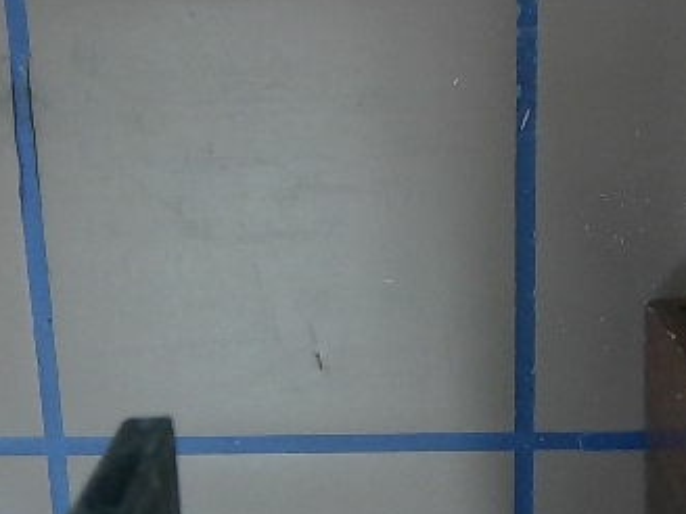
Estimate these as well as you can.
Less than 1000 millimetres from the camera: is that where the spot at column 113, row 15 is? (Y/N)
Y
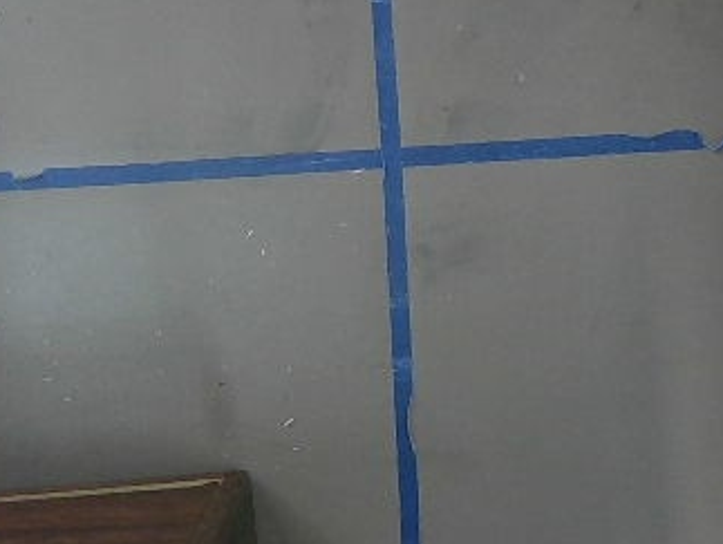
Less than 710 millimetres from the camera: is that where the spot at column 182, row 231 is? (Y/N)
Y
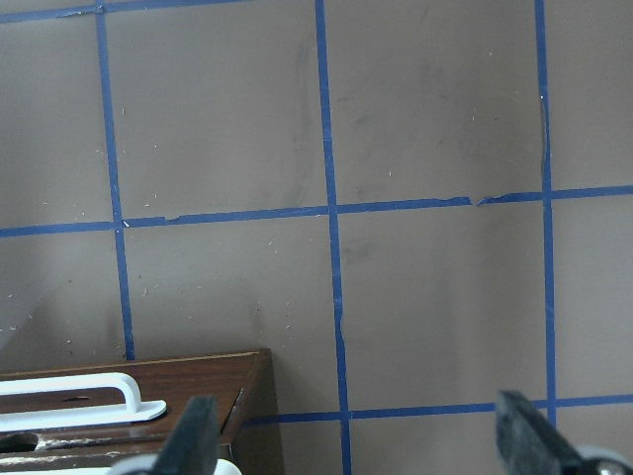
Less than 1000 millimetres from the camera: is that where the spot at column 103, row 133 is? (Y/N)
Y
